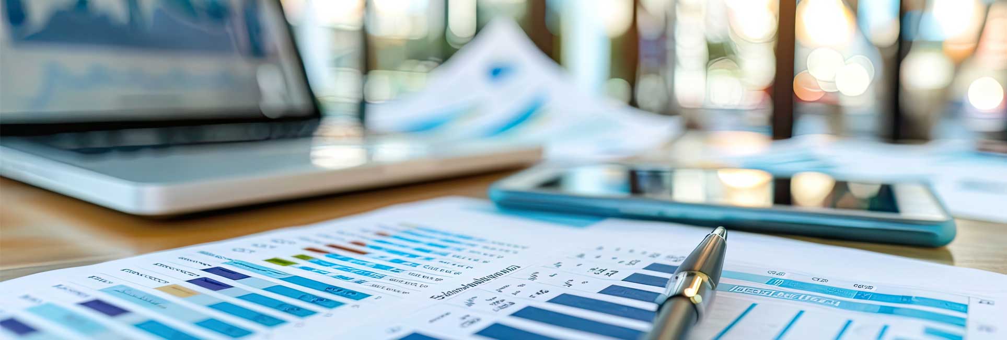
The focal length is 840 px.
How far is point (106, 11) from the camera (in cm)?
38.6
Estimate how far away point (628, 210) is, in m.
0.27
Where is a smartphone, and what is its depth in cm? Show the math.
Location: (735, 200)
Endpoints: (494, 184), (952, 220)
Size in pixels = √((952 - 494)² + (220 - 184)²) = 459 px
Real size ≈ 15.0 cm
Distance from the camera = focal length · real size / size in pixels = 840 · 15.0 / 459 = 27.5 cm
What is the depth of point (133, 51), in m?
0.40
